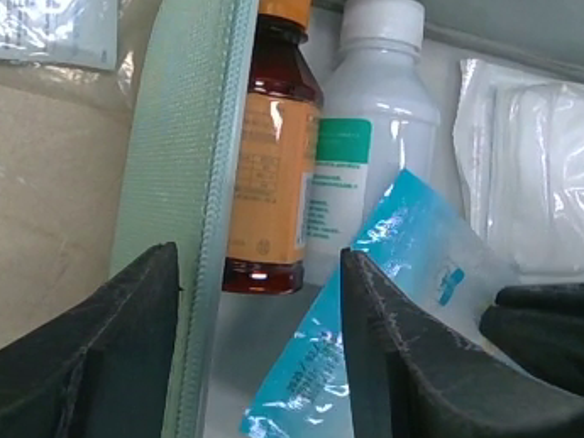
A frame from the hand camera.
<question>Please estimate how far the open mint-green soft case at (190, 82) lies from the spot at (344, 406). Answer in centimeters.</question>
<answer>approx. 10.9 centimeters</answer>
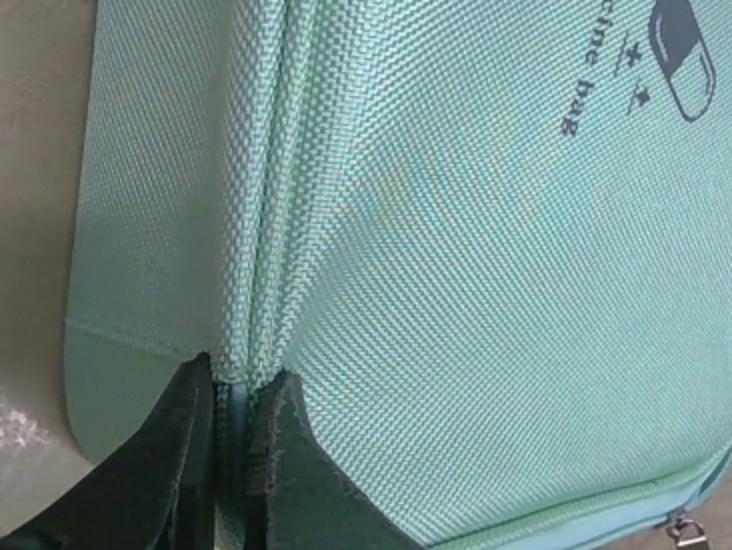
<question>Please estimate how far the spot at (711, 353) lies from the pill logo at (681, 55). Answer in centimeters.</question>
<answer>approx. 9.7 centimeters</answer>
